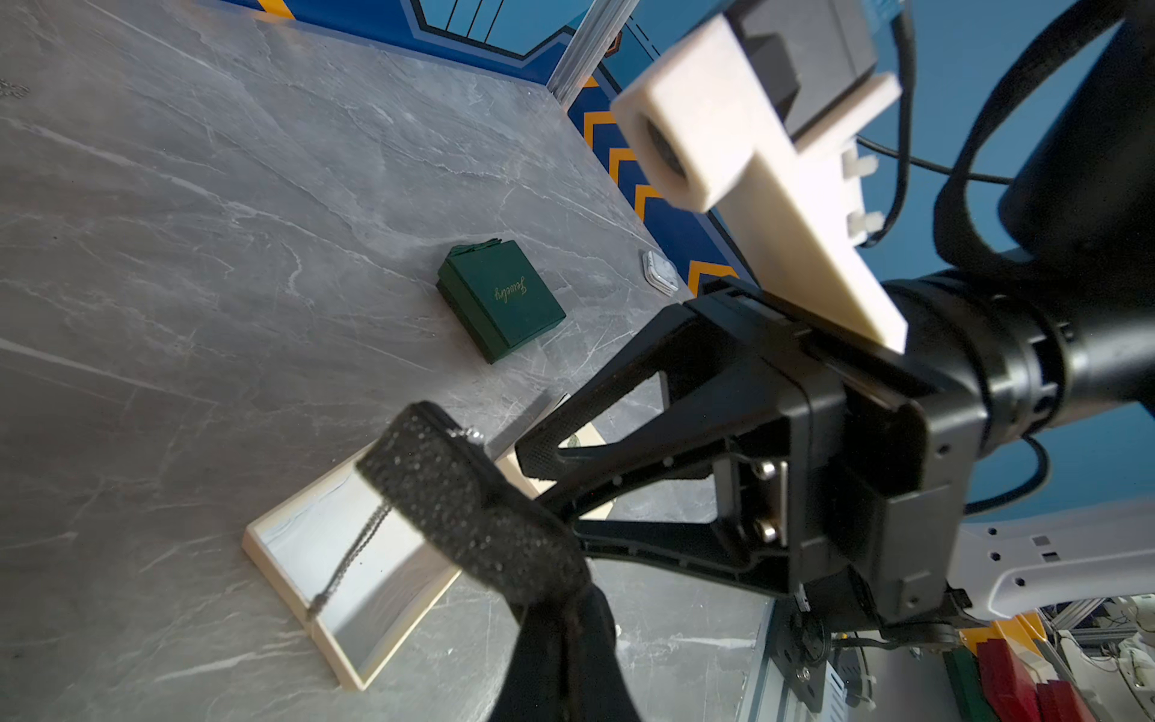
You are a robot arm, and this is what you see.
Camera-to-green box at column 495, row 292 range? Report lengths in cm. 33.6 cm
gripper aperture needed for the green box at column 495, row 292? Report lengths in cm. 8.3 cm
